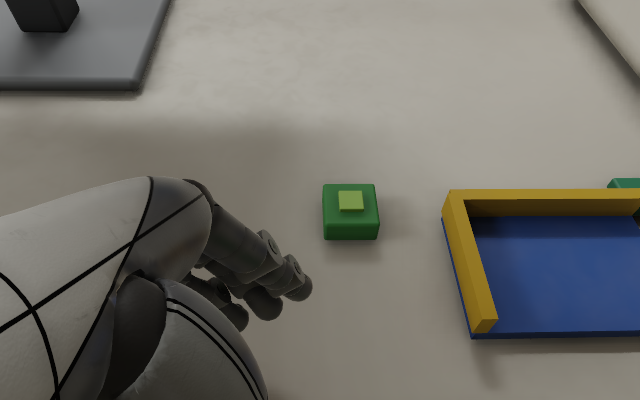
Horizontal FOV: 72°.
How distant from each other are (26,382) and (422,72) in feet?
1.918

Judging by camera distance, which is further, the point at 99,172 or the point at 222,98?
the point at 222,98

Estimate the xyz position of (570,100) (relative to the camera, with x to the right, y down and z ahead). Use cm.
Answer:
(31.3, -12.4, 55.3)

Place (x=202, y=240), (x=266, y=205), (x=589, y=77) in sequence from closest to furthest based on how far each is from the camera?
(x=202, y=240) < (x=266, y=205) < (x=589, y=77)

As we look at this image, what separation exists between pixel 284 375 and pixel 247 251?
0.204m

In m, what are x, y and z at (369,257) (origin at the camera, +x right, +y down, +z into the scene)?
(0.045, 0.052, 0.400)

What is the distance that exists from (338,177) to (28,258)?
40.1 centimetres

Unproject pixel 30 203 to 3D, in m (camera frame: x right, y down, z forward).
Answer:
(-0.280, 0.003, 0.428)

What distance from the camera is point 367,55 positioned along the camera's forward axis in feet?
1.976

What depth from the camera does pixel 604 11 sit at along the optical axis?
0.607 metres

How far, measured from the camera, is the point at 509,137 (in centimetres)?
50.7

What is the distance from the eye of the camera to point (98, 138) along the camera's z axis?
19.18 inches

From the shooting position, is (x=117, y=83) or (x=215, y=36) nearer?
(x=117, y=83)

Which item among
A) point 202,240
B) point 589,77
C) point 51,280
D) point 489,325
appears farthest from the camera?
point 589,77

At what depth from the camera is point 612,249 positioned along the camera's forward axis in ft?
1.304

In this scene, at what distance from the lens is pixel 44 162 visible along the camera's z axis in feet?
1.517

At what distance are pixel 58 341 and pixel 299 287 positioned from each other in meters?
0.150

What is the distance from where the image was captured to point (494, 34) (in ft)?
2.117

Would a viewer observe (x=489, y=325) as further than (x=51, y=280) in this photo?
Yes

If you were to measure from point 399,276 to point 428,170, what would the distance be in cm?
13.6

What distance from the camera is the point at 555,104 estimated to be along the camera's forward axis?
54.7 centimetres

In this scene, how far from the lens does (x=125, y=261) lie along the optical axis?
83 millimetres

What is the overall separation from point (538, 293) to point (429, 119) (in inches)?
9.36
